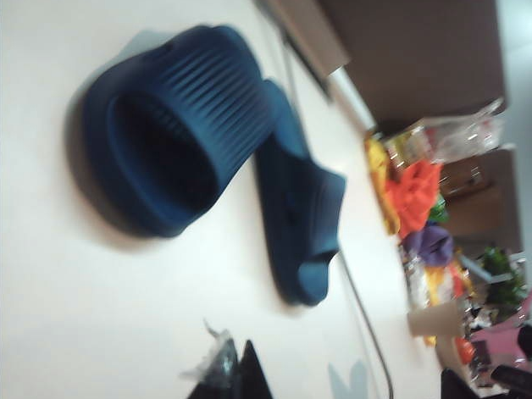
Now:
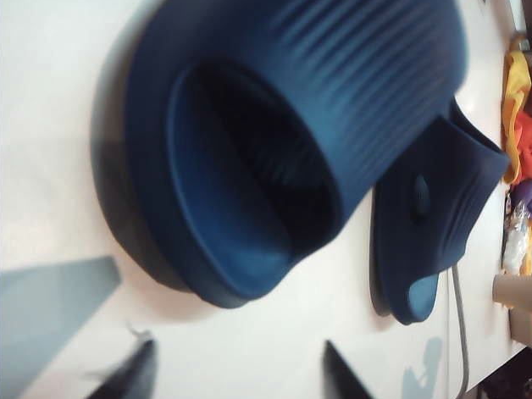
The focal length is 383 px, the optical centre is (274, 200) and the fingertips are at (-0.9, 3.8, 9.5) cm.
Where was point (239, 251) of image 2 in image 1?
[156, 198]
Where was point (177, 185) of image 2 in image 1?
[114, 147]
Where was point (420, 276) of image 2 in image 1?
[305, 260]
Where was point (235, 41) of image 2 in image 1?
[141, 84]
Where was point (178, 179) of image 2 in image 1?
[114, 145]
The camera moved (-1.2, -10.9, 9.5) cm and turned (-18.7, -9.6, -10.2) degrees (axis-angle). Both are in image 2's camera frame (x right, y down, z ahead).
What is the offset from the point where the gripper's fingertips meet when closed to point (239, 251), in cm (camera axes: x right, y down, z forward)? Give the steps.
Match in image 1: (156, 198)
Lens distortion: small
Without the rotation = (156, 198) rotated by (18.7, 9.6, 10.2) degrees = (232, 55)
Shift in y = 55 - 251 = -196 px
Pixels from centre = 55 - 200 = -145 px
Depth = (focal length × move down - pixels from centre × move ahead) / shift = (383 × (-10.9) - (-145) × 9.5) / (-196) = (-4174.7 - (-1377.5)) / (-196) = -2797.2 / (-196) = 14.3 cm
Right of the camera = (x - centre x) × depth / focal length = (239 - 274) × 14.3 / 383 = -1.3 cm
Down from the camera = (y - centre y) × depth / focal length = (251 - 200) × 14.3 / 383 = 1.9 cm
Offset = (right, down, depth) - fingertips = (-1.3, 1.9, 14.3) - (-0.9, 3.8, 9.5) = (-0.4, -1.9, 4.8) cm
Between the fingers? no
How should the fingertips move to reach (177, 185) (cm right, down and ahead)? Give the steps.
Match in image 1: (114, 147)
Lens distortion: small
Without the rotation = (114, 147) rotated by (18.7, 9.6, 10.2) degrees = (195, -9)
Shift in y = -9 - 185 = -194 px
Pixels from centre = -9 - 200 = -209 px
Depth = (focal length × move down - pixels from centre × move ahead) / shift = (383 × (-10.9) - (-209) × 9.5) / (-194) = (-4174.7 - (-1985.5)) / (-194) = -2189.2 / (-194) = 11.3 cm
Right of the camera = (x - centre x) × depth / focal length = (177 - 274) × 11.3 / 383 = -2.9 cm
Down from the camera = (y - centre y) × depth / focal length = (185 - 200) × 11.3 / 383 = -0.4 cm
Offset = (right, down, depth) - fingertips = (-2.9, -0.4, 11.3) - (-0.9, 3.8, 9.5) = (-2.0, -4.2, 1.8) cm
Between the fingers? no
